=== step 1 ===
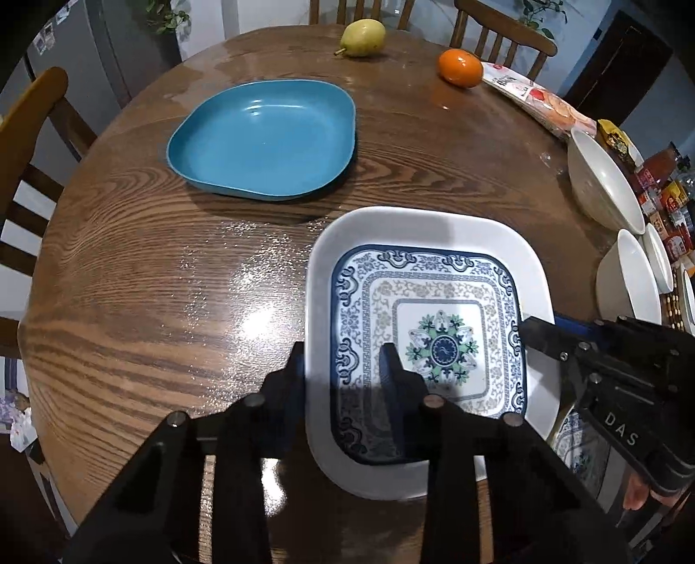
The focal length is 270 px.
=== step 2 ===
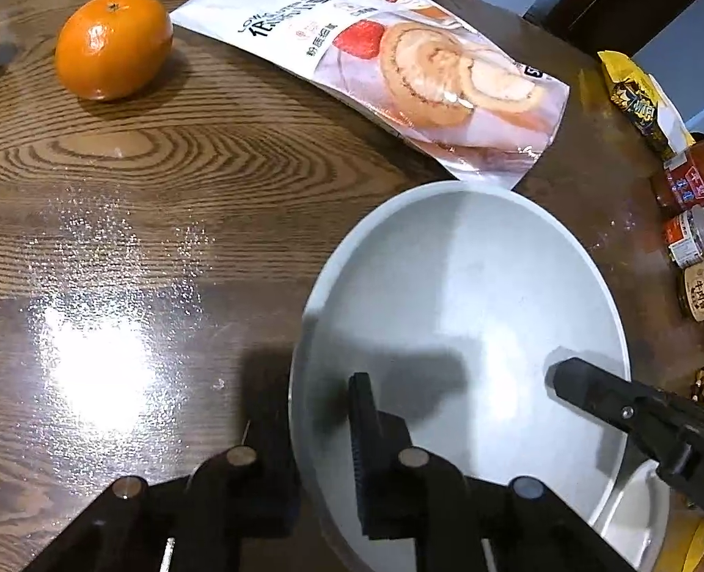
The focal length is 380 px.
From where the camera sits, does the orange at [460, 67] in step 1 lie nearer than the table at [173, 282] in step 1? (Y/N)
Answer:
N
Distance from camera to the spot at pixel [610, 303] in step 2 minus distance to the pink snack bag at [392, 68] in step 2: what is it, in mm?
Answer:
-22 millimeters
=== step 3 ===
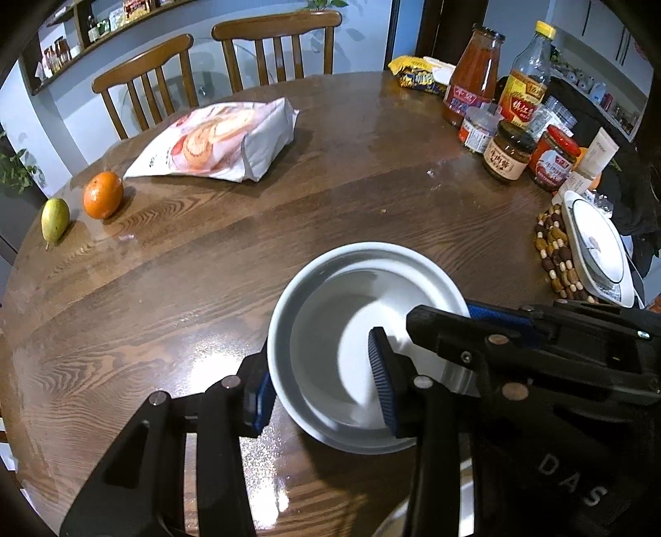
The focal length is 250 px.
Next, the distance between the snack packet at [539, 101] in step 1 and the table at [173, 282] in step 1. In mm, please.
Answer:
458 millimeters
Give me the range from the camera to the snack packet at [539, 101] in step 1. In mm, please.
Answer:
233 millimeters
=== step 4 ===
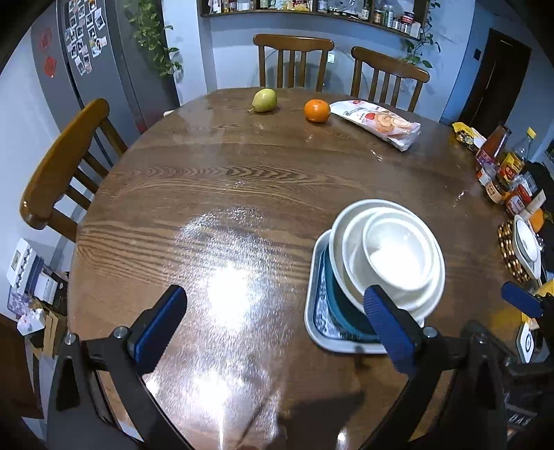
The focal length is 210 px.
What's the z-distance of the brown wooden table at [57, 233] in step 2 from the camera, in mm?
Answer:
122 millimeters
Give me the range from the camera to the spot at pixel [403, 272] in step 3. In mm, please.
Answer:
111 millimeters
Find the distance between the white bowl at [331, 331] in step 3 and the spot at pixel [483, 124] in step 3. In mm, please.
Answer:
326 millimeters
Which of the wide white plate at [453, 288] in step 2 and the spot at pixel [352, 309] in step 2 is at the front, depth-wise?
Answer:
The spot at pixel [352, 309] in step 2
